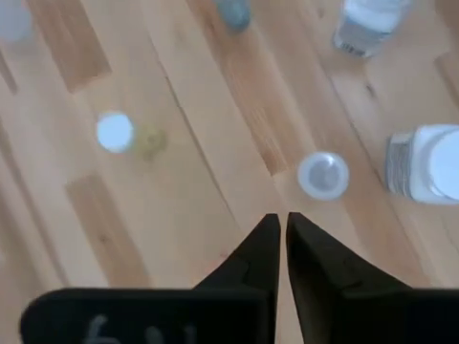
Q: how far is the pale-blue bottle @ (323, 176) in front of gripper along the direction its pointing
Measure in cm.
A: 14.3 centimetres in the pointing direction.
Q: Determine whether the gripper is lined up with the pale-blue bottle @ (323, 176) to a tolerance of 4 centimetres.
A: no
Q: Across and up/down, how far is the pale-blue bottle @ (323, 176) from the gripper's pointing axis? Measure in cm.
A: It's 4.5 centimetres to the right and 3.5 centimetres down in the gripper's frame.
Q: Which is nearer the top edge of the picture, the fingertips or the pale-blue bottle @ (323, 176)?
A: The pale-blue bottle @ (323, 176) is closer to the top edge than the fingertips.
